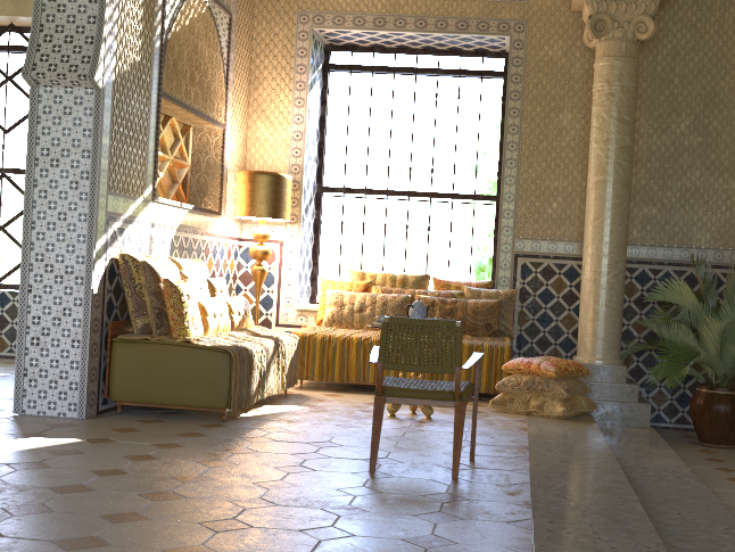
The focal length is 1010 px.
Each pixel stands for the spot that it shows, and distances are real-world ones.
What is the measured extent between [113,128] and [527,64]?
250 inches

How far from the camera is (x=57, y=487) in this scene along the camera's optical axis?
675 centimetres

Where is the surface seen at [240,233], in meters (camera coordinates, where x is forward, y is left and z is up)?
(14.57, 1.80, 0.60)

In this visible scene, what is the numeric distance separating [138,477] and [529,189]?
27.1 feet

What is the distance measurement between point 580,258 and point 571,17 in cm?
336

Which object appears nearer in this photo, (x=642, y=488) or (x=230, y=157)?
(x=642, y=488)

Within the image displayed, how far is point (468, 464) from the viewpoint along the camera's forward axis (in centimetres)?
822

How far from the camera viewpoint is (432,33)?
14.2 metres

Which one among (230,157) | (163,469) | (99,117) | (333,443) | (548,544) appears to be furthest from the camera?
(230,157)

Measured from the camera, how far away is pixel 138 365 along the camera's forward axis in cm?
997

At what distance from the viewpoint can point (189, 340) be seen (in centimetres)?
996

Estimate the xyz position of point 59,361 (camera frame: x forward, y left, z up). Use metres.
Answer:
(9.70, 2.88, -0.81)

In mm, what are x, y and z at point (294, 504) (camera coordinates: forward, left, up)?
(6545, 472, -1481)

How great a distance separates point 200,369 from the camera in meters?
9.87

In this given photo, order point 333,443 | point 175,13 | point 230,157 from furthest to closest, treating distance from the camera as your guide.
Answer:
point 230,157 > point 175,13 > point 333,443

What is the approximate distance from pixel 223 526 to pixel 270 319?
28.5ft

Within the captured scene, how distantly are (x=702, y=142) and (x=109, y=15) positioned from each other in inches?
316

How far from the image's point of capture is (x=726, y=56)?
1359 cm

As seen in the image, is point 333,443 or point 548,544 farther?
point 333,443

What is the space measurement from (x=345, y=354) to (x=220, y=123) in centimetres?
340

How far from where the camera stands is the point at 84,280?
9.64m

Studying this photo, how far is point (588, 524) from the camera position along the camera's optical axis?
6358 mm
